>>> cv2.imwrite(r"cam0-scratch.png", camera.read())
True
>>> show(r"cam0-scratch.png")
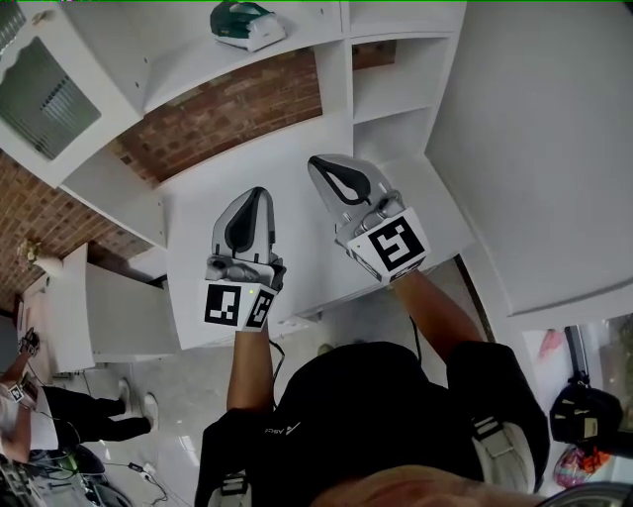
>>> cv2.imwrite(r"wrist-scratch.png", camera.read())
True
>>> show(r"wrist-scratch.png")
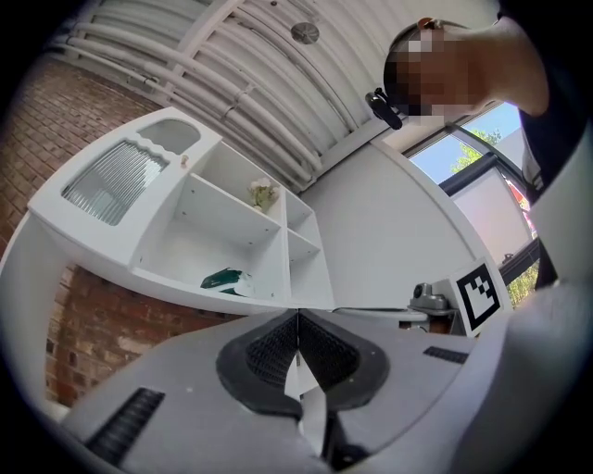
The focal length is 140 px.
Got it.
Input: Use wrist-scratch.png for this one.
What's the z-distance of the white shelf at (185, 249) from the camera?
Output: The camera is 459 millimeters from the white shelf at (185, 249).
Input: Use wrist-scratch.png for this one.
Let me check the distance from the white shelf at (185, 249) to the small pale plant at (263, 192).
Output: Somewhere around 439 millimeters.
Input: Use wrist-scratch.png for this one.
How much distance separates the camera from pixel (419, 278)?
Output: 639 millimeters, roughly.
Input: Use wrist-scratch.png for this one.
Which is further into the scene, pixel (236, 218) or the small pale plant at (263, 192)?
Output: The small pale plant at (263, 192) is the farther one.
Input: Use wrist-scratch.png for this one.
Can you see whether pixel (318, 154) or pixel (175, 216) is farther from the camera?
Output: Pixel (318, 154), it's more distant.
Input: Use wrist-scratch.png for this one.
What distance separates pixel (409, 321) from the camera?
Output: Pixel (409, 321) sits about 97 millimeters away.
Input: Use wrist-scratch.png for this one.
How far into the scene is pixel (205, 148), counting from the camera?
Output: It's 425 millimeters away.
